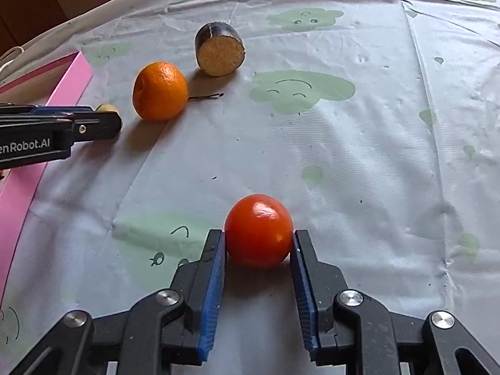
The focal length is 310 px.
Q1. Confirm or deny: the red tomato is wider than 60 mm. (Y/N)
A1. N

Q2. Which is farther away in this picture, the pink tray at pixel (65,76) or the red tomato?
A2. Looks like the pink tray.

